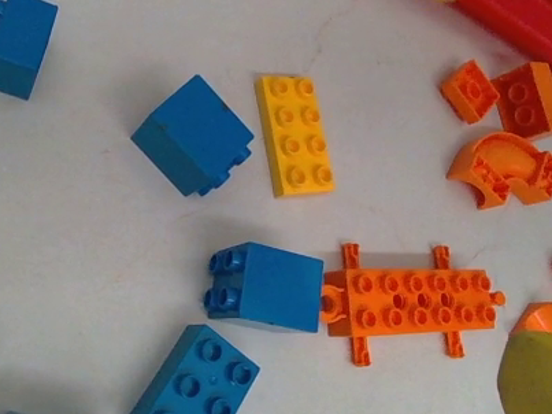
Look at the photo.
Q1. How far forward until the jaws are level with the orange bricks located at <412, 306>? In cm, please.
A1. 14.2 cm.

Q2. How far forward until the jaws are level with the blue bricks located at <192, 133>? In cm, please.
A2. 14.2 cm.

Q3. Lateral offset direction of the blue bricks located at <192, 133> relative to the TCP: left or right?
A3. Left.

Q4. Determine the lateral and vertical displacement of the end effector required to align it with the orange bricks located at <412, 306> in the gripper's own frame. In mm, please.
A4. Right by 93 mm / down by 110 mm.

